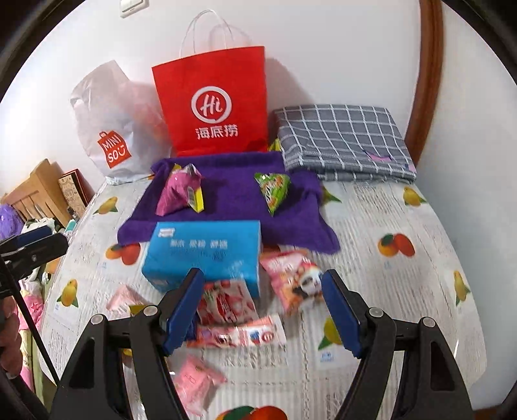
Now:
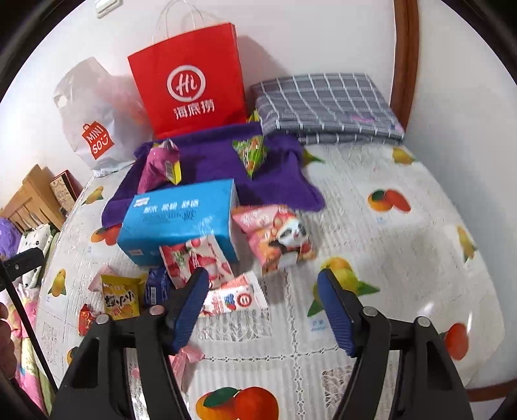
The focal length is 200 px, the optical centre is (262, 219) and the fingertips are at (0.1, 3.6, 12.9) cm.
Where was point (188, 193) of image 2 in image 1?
[215, 230]
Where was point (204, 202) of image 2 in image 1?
[232, 244]
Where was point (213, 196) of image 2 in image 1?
[241, 239]
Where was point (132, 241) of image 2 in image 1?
[159, 273]
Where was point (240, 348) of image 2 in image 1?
[259, 374]
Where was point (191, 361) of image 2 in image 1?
[215, 384]
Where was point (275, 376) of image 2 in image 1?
[287, 397]
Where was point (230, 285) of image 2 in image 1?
[256, 324]
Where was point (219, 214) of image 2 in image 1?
[248, 259]
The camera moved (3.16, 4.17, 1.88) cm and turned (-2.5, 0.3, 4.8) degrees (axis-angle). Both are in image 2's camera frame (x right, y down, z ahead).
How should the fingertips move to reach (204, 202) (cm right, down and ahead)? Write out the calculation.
Same point in image 1: (232, 244)
Lens distortion: small
Corrected for the turn = (232, 244) rotated by (2.5, -0.3, -4.8) degrees = (233, 238)
Shift in y = 238 − 202 = 36 px
Pixels from centre = 238 − 219 = 19 px
Depth = (focal length × move down − pixels from centre × move ahead) / shift = (200 × 4.17 − 19 × 1.88) / 36 = (834 − 35.72) / 36 = 798.28 / 36 = 22.2 cm
Right of the camera ≈ -6.7 cm
Down from the camera ≈ -2.0 cm
From the fingertips = (right, down, depth) − fingertips = (-6.7, -2.0, 22.2) − (0.1, 3.6, 12.9) = (-6.8, -5.6, 9.3) cm
If I closed now, would that point be between the fingertips? no
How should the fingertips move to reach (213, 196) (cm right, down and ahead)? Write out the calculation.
Same point in image 1: (241, 239)
Lens distortion: small
Corrected for the turn = (241, 239) rotated by (2.5, -0.3, -4.8) degrees = (241, 232)
Shift in y = 232 − 196 = 36 px
Pixels from centre = 232 − 219 = 13 px
Depth = (focal length × move down − pixels from centre × move ahead) / shift = (200 × 4.17 − 13 × 1.88) / 36 = (834 − 24.44) / 36 = 809.56 / 36 = 22.5 cm
Right of the camera = (x − centre x) × depth / focal length = (213 − 262) × 22.5 / 200 = -5.5 cm
Down from the camera = (y − centre y) × depth / focal length = (196 − 219) × 22.5 / 200 = -2.6 cm
From the fingertips = (right, down, depth) − fingertips = (-5.5, -2.6, 22.5) − (0.1, 3.6, 12.9) = (-5.6, -6.2, 9.6) cm
If I closed now, would that point be between the fingertips? no
